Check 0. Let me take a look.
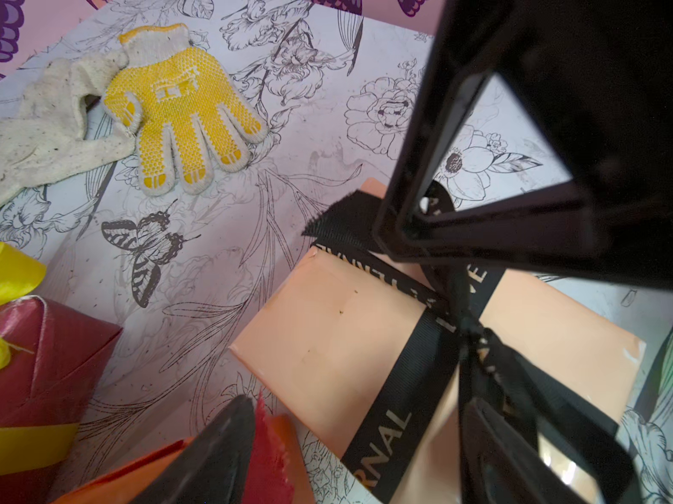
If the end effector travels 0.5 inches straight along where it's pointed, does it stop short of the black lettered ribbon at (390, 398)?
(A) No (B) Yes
B
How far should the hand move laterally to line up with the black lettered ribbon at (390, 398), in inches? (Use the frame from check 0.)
0.6 inches to the right
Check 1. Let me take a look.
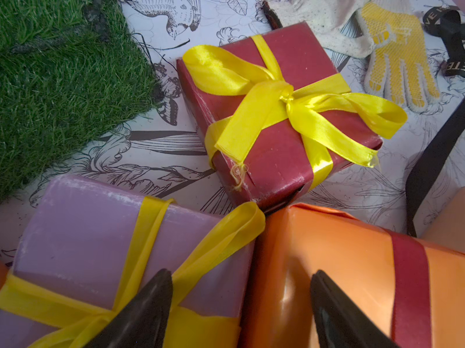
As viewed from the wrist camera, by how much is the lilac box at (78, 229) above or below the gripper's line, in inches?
0.4 inches up
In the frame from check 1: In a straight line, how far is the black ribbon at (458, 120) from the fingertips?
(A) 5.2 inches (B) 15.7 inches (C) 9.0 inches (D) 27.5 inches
B
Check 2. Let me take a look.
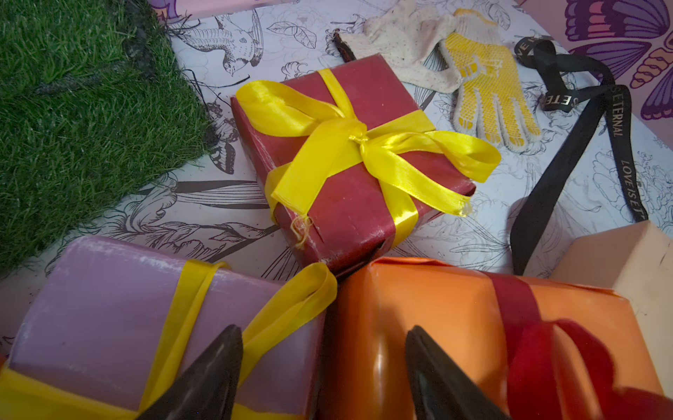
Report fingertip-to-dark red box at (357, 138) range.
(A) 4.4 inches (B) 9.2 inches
A
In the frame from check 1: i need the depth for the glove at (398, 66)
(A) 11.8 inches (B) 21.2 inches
A
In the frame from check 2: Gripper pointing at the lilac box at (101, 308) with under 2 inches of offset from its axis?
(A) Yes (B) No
B
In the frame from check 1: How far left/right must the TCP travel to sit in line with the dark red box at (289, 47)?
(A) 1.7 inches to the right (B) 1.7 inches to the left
A
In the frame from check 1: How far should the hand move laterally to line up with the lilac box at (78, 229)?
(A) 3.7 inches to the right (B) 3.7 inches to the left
B
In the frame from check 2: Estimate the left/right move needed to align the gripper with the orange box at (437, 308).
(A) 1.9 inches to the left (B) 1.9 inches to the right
B
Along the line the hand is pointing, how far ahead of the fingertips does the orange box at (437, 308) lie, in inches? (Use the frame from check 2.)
0.3 inches
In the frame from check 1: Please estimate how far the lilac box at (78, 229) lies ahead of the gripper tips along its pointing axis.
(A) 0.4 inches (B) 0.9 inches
B
